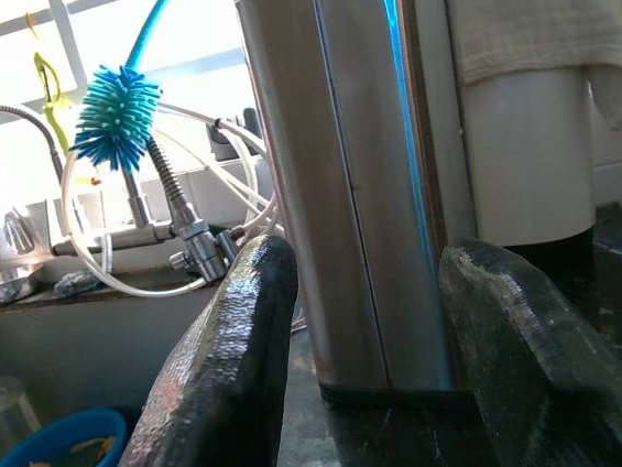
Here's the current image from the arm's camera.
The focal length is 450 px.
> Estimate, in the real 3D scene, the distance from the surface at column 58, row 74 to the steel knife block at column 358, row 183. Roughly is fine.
about 54 cm
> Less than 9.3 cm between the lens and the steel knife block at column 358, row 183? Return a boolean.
false
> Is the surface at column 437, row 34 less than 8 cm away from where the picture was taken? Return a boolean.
false
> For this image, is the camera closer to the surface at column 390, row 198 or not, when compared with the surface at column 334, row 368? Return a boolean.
true
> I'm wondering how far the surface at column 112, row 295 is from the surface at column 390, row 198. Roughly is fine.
about 47 cm
